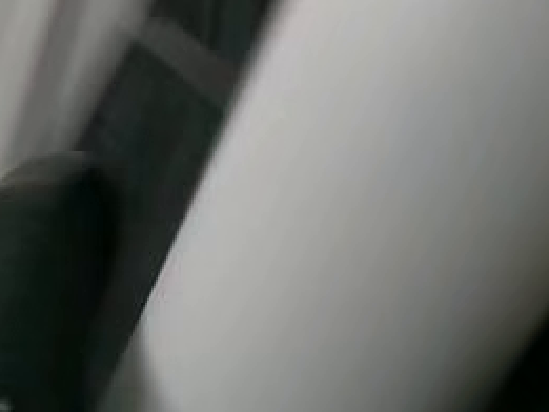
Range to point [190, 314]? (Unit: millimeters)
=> It's 66mm away.
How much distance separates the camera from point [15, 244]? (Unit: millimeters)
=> 69mm, roughly.
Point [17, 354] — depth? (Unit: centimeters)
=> Looks like 6.0cm.
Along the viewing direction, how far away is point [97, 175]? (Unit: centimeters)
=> 8.8cm or so.
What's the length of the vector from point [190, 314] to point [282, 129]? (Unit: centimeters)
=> That's roughly 1.6cm.
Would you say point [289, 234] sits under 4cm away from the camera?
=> no
